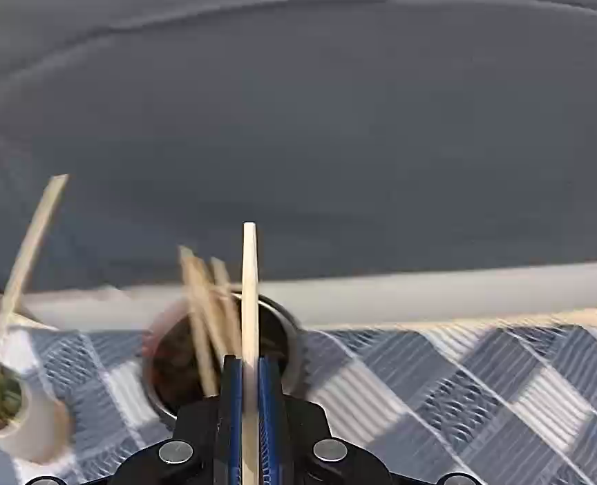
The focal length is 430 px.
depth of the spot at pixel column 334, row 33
Somewhere near 11.5 in.
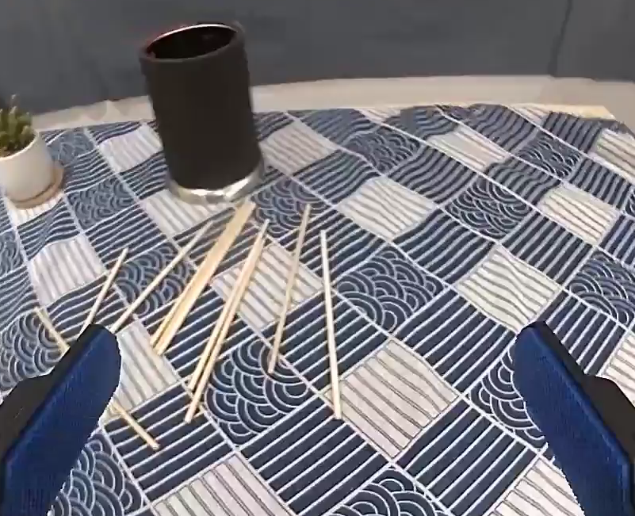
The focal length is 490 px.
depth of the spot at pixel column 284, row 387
Somewhere near 14.1 in.
